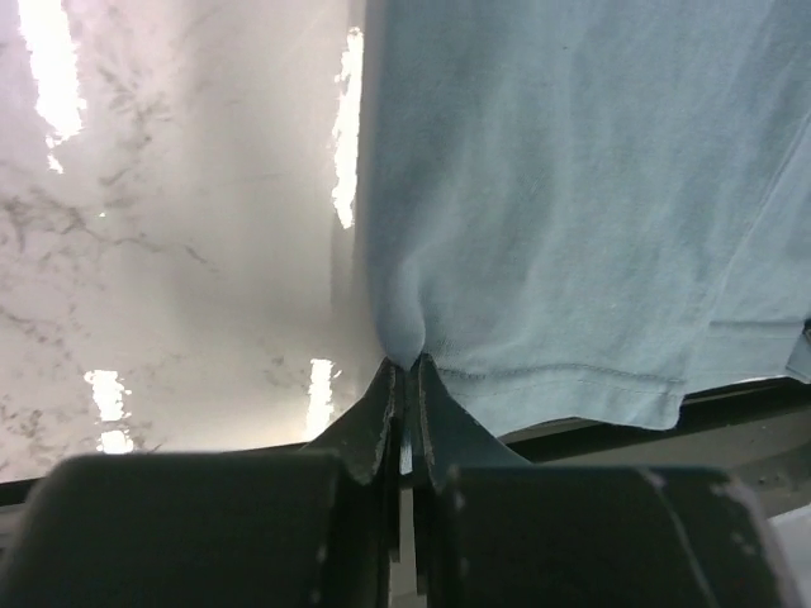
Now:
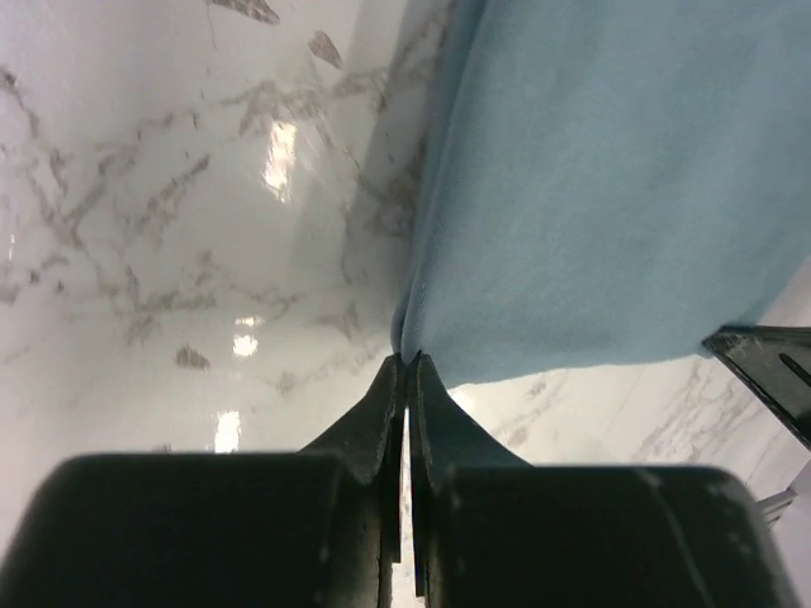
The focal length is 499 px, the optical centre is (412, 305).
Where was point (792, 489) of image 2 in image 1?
out of view
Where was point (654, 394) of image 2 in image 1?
out of view
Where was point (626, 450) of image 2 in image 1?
out of view
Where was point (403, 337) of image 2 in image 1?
moved
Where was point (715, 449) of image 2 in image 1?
out of view
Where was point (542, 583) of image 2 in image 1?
on the gripper
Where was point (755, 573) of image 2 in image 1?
on the gripper
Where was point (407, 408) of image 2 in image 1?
on the gripper
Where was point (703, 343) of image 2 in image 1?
out of view
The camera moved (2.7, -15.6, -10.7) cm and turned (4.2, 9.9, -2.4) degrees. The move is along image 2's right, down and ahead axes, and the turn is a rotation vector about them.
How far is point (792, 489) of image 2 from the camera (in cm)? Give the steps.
Same point in image 1: out of view, so can't triangulate
Depth by eye ≈ 69.9 cm
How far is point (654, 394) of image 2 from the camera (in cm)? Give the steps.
Same point in image 1: out of view, so can't triangulate
Depth by eye ≈ 30.4 cm
